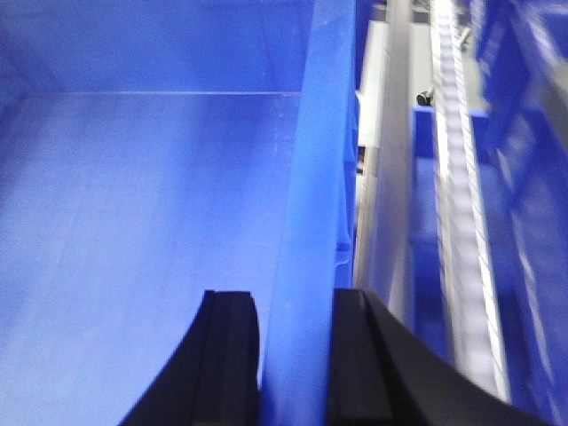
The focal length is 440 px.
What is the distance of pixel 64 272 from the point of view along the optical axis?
0.306 m

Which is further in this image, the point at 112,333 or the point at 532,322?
the point at 532,322

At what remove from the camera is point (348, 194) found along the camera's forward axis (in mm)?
243

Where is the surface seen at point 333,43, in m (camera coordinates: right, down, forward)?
(0.024, -0.074, 0.211)

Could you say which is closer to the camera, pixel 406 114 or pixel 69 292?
pixel 69 292

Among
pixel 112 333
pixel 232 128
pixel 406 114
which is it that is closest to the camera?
pixel 112 333

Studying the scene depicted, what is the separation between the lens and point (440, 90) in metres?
0.576

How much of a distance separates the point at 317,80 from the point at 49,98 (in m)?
0.305

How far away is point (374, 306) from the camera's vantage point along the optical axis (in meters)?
0.103

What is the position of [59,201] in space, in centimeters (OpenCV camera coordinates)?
(-17.1, 0.3, 33.7)

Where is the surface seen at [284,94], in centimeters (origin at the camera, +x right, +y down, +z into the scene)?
(0.1, -8.6, 36.5)

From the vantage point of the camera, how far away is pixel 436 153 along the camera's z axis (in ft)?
1.663

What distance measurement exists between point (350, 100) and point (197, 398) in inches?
5.84

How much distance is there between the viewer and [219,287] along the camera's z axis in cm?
26.5

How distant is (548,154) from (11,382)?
447 mm

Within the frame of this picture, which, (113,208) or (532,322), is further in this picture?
(532,322)

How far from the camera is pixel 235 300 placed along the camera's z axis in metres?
0.103

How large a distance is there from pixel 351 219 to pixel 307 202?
10.6 centimetres

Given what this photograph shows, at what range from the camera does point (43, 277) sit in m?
0.306

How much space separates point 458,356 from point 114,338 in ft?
0.863

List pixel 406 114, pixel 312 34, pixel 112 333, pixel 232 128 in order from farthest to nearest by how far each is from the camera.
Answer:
1. pixel 406 114
2. pixel 232 128
3. pixel 112 333
4. pixel 312 34

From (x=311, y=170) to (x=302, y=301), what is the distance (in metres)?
0.056

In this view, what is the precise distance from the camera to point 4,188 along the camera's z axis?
32.4 cm
